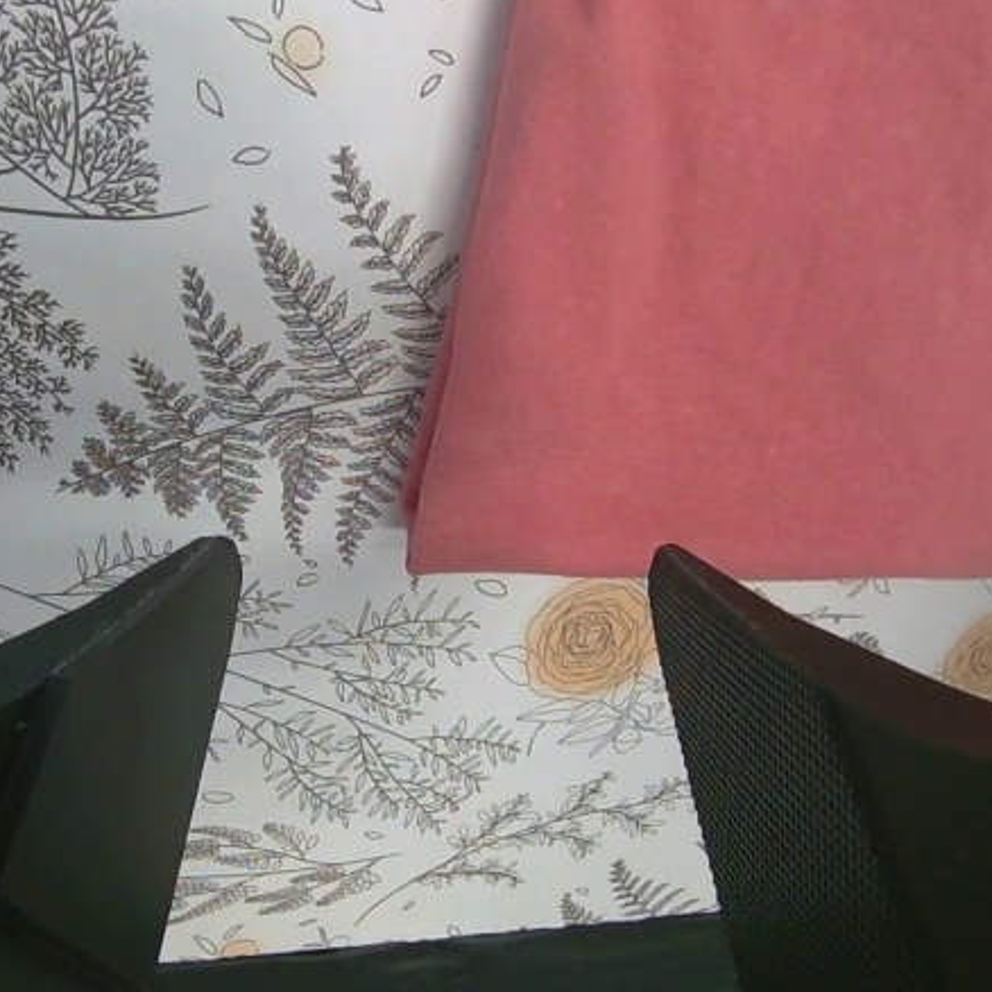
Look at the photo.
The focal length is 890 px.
### Along the approach vector, what's the offset from the TCP to the fabric near (821, 288)? Give it in cm.
7.0

### How far is the fabric near (821, 288) displaced sideways from the gripper fingers? Give it in cm. Positive means right.
8.3

